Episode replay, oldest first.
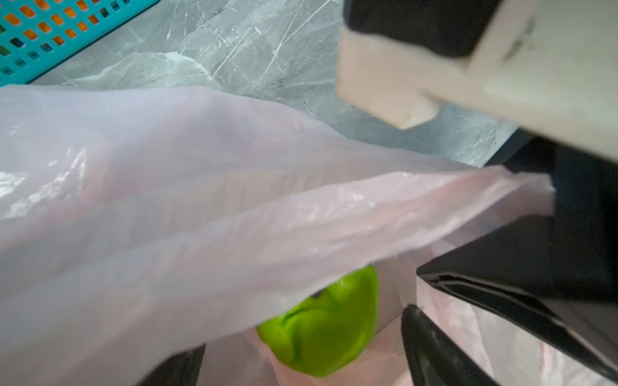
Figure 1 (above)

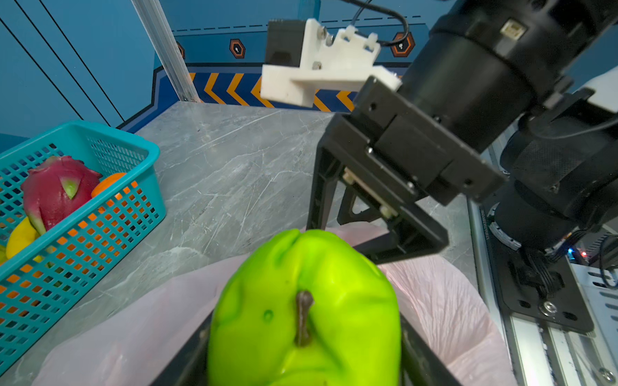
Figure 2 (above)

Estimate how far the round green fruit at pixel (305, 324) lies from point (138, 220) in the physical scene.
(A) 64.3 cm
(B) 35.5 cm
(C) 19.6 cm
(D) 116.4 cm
B
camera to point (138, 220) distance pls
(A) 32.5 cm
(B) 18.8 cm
A
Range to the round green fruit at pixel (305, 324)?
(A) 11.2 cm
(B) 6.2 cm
B
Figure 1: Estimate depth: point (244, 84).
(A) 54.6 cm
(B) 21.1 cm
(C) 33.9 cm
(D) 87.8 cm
B
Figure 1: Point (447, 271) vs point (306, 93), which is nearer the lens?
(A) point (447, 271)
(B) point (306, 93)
A
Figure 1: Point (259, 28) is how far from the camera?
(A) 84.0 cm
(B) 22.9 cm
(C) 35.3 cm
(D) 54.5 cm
B
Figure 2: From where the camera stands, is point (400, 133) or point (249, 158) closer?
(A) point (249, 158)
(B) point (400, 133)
B
